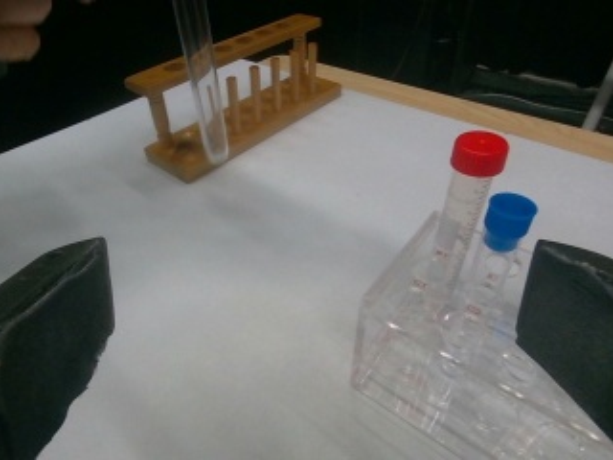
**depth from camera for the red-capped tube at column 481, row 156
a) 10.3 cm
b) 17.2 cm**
b

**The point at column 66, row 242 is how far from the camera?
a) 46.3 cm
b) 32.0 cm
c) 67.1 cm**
b

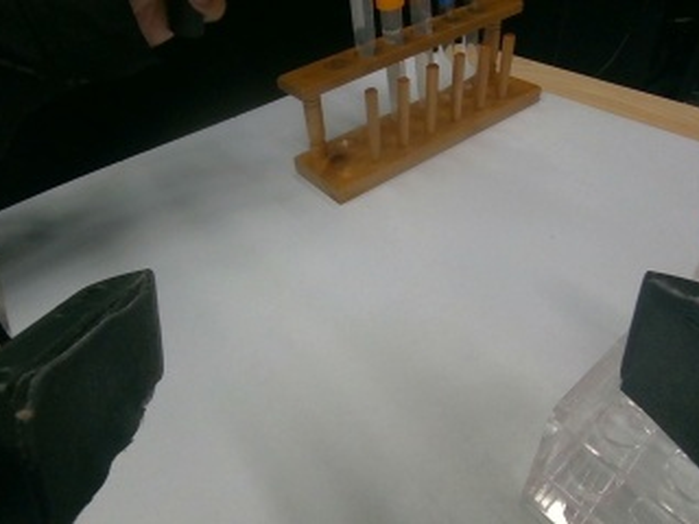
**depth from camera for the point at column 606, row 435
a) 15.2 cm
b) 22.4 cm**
a

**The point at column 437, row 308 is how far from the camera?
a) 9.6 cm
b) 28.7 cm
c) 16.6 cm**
b

